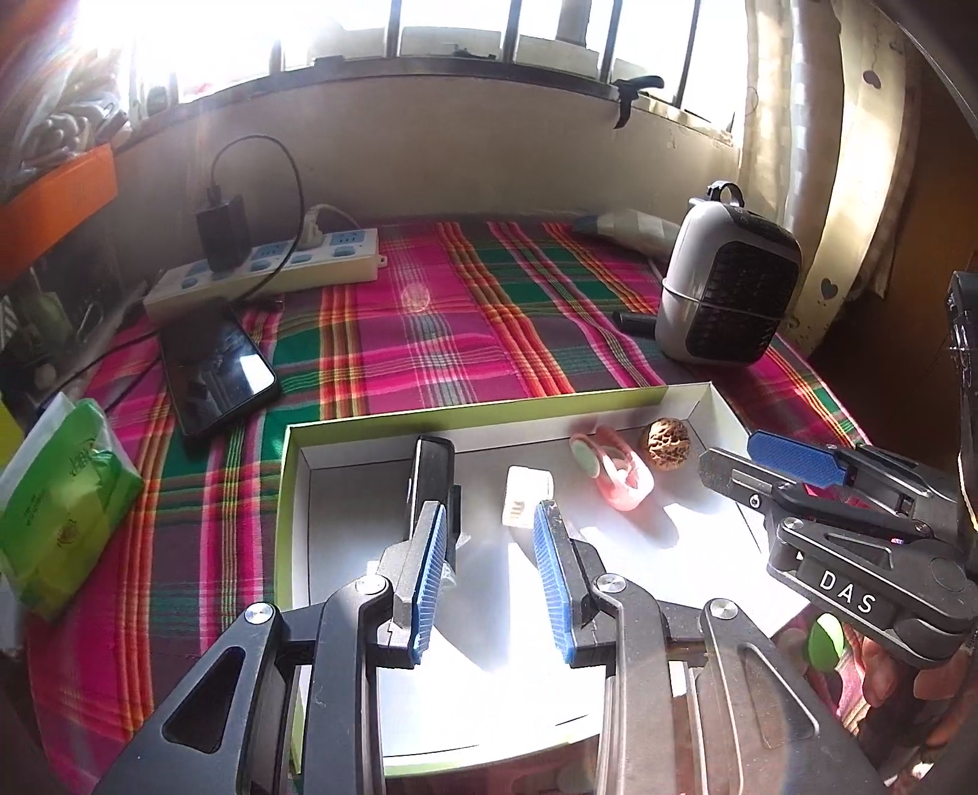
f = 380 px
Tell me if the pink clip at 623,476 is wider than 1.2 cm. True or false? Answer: true
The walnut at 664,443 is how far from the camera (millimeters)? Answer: 188 mm
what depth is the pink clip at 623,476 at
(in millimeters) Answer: 179 mm
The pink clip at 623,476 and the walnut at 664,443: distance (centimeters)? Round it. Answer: 3 cm
